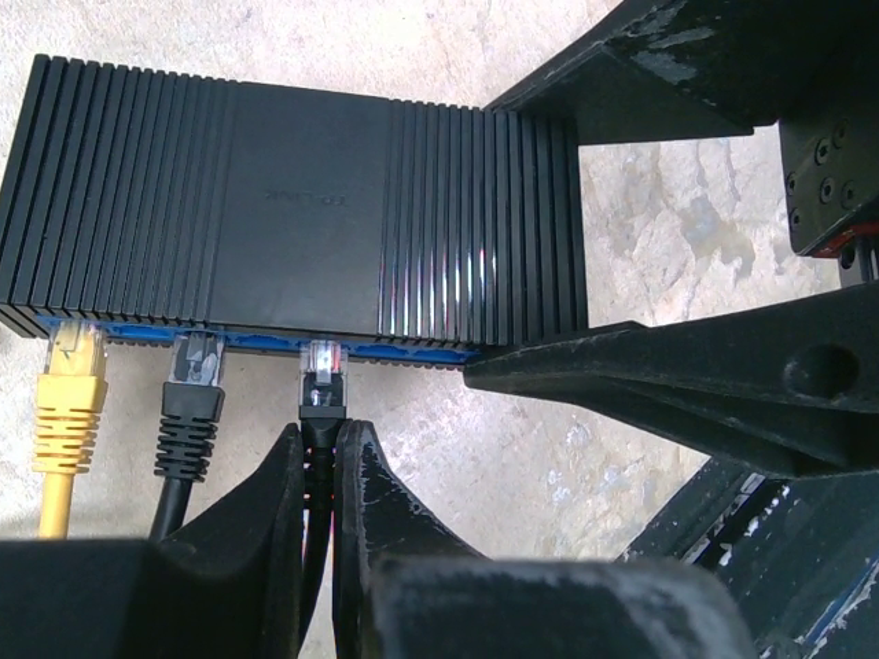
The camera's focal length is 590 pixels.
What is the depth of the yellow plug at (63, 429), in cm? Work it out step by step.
Real span ≈ 1.2 cm
Opposite edges: (36, 426), (94, 433)
Apparent span = √((94 − 36)² + (433 − 426)²) = 58 px
Depth = focal length × real span / apparent span = 590 × 1.2 / 58 = 12.2 cm
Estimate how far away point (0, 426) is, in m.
0.176
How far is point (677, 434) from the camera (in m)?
0.128
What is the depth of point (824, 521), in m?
0.279
